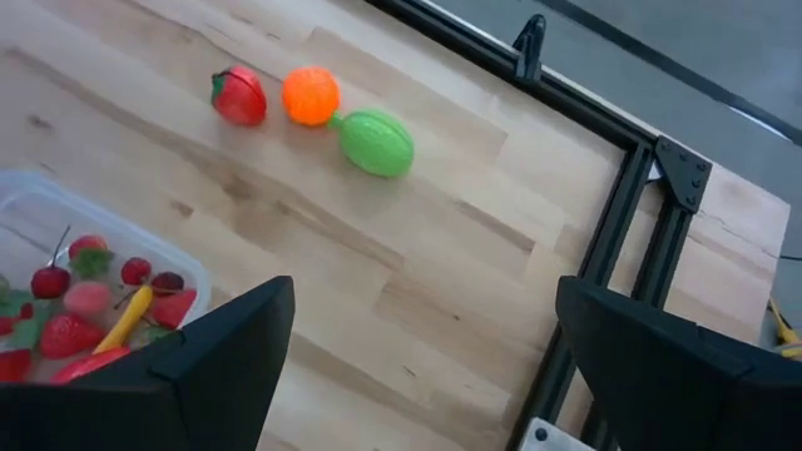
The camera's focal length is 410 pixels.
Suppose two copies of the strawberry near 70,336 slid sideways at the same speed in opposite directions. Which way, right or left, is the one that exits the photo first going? left
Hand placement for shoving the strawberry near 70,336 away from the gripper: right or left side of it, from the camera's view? right
